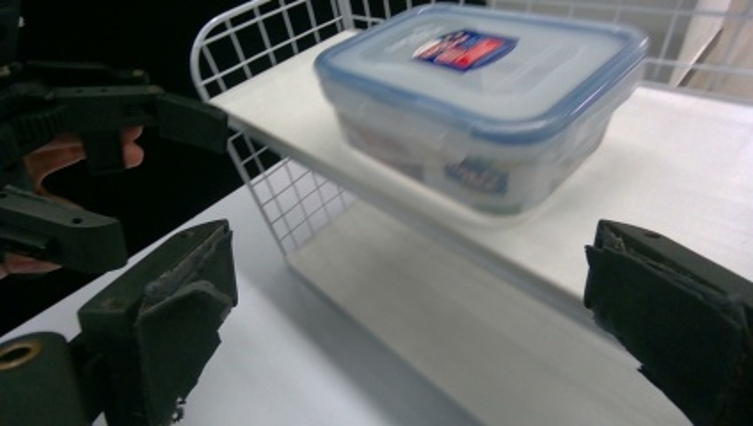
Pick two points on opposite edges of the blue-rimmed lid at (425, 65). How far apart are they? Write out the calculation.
Real size ≈ 12.4 cm
Opposite edges: (323, 52), (608, 90)
Size in pixels = sqrt((608 - 323)^2 + (90 - 52)^2) = 288 px
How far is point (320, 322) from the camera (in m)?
0.374
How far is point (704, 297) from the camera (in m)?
0.063
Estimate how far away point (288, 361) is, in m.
0.351
